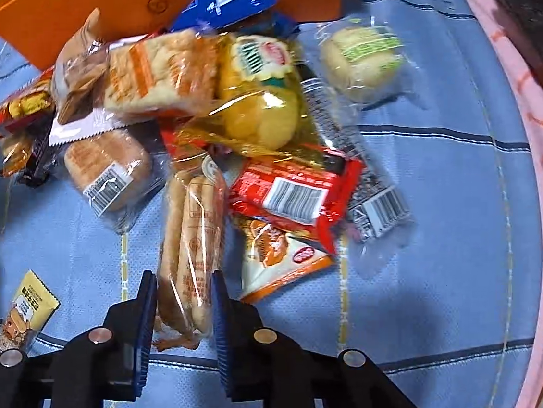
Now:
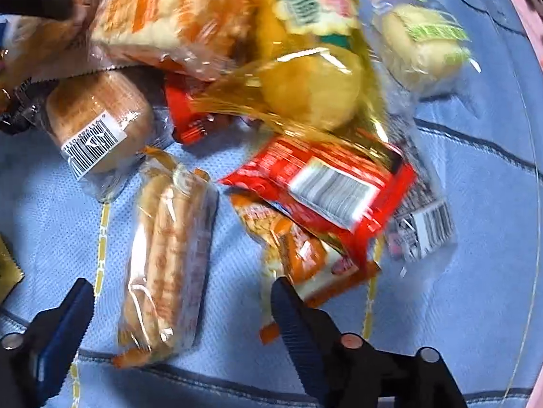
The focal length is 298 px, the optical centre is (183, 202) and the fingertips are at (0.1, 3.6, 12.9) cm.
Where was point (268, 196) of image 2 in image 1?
[250, 213]
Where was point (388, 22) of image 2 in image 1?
[327, 50]
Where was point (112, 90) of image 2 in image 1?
[118, 144]
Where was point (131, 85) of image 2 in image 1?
[132, 139]
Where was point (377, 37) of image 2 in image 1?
[320, 64]
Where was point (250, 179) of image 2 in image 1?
[234, 204]
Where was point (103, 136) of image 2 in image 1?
[114, 181]
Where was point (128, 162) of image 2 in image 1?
[134, 200]
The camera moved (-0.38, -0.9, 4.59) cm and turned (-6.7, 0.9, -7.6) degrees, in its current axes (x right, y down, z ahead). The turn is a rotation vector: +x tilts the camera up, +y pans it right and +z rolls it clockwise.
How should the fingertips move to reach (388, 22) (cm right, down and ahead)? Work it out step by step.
Same point in image 1: (327, 50)
Lens distortion: too large to triangulate
Estimated depth ≈ 12.4 cm
Right of the camera ≈ 12.5 cm
Down from the camera ≈ -11.0 cm
Offset = (right, down, depth) - fingertips = (12.5, -11.0, 12.4) - (0.1, 3.6, 12.9) = (12.4, -14.6, -0.5) cm
Is that point where the fingertips would close? no
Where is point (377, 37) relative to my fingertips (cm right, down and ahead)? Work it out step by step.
Same point in image 1: (320, 64)
Lens distortion: too large to triangulate
Estimated depth ≈ 13.9 cm
Right of the camera ≈ 12.6 cm
Down from the camera ≈ -10.7 cm
Offset = (right, down, depth) - fingertips = (12.6, -10.7, 13.9) - (0.1, 3.6, 12.9) = (12.5, -14.3, 1.0) cm
Is that point where the fingertips would close? no
